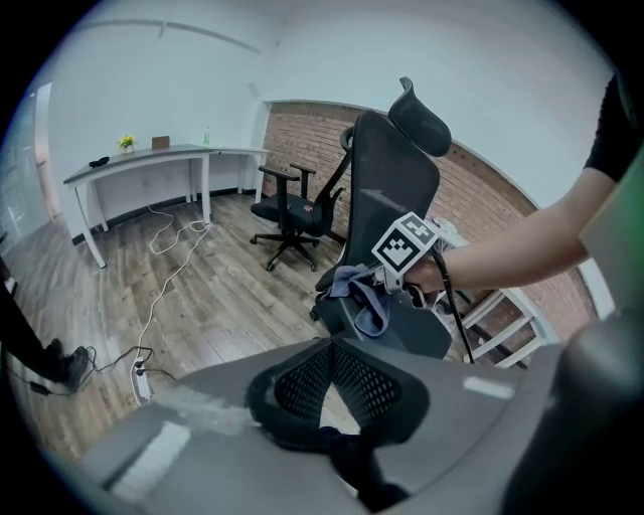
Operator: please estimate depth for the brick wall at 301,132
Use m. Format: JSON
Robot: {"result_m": 1.437}
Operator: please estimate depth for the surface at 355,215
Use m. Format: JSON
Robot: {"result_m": 0.378}
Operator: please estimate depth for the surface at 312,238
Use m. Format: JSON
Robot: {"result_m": 1.495}
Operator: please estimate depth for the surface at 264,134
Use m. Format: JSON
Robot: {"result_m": 1.662}
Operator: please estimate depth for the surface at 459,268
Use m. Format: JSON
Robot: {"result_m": 0.188}
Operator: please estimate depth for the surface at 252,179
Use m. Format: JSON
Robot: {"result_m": 2.008}
